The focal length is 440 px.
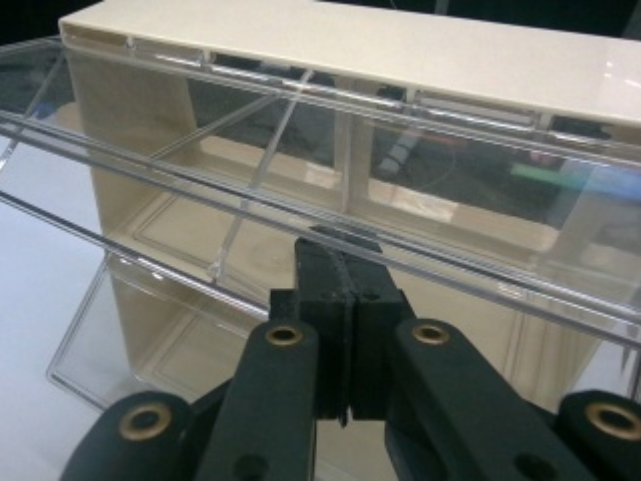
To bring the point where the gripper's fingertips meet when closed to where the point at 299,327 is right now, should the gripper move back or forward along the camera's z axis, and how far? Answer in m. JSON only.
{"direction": "back", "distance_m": 0.039}

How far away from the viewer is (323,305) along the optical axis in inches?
3.14

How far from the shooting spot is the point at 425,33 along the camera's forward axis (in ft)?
0.592

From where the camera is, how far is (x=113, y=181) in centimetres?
25.6

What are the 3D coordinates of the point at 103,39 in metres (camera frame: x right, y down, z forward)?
(-0.102, -0.094, 0.196)

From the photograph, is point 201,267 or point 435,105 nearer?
point 435,105

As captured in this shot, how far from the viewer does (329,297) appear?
8.2 centimetres

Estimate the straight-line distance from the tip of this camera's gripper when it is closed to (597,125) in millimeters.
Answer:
96

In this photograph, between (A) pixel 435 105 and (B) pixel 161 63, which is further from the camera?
(B) pixel 161 63

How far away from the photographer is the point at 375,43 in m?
0.174

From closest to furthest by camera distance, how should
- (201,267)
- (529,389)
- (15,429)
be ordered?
(529,389) → (201,267) → (15,429)

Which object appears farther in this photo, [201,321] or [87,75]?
[201,321]

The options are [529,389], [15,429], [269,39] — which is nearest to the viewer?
[269,39]

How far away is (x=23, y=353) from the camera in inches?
14.06

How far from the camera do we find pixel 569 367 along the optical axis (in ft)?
0.651

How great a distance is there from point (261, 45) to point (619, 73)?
0.423 feet

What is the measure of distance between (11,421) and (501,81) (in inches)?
15.48

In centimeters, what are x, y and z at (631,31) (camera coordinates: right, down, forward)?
(99.1, -66.9, 145.3)

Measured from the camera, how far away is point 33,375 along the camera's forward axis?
1.127ft

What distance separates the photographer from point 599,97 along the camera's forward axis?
143 millimetres

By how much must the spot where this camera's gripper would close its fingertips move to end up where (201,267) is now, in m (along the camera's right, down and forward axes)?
(-0.072, 0.008, 0.142)

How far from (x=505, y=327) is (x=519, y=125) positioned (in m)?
0.116

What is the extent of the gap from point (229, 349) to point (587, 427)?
0.324 metres

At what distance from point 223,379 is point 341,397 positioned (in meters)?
0.279

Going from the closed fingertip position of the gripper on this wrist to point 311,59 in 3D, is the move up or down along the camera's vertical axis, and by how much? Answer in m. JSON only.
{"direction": "up", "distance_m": 0.077}

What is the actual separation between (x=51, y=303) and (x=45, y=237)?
10.0 cm

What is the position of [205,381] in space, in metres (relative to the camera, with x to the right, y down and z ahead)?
(-0.091, 0.111, 0.335)
